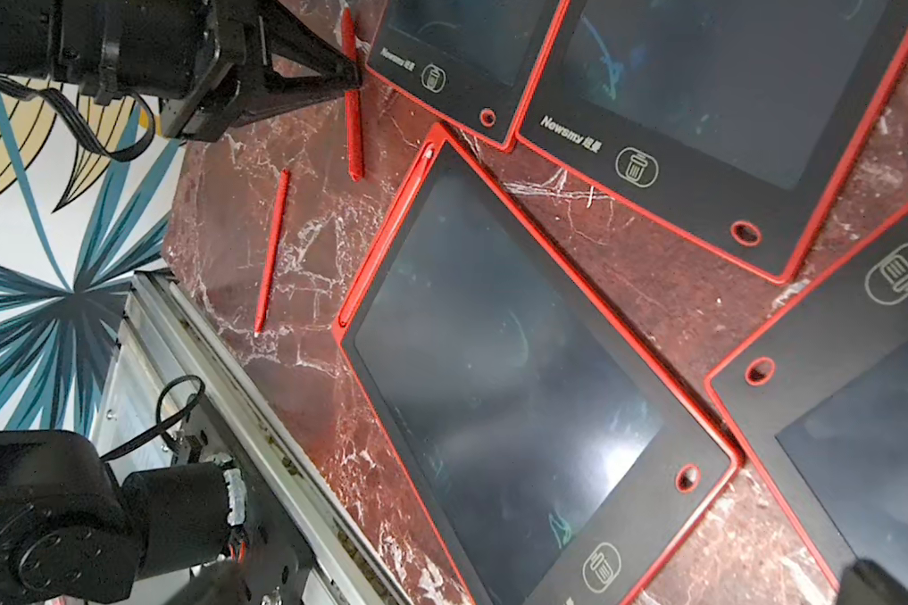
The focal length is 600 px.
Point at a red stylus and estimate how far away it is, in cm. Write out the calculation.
Pixel: (274, 236)
Edge pixels: (258, 333), (285, 169)
Apparent size = sqrt((285 - 258)^2 + (333 - 169)^2) = 166 px
Real size: about 11.5 cm
Distance = focal length * real size / apparent size = 600 * 11.5 / 166 = 41.6 cm
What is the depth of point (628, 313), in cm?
24.6
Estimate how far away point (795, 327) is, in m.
0.200
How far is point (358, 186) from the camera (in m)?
0.381
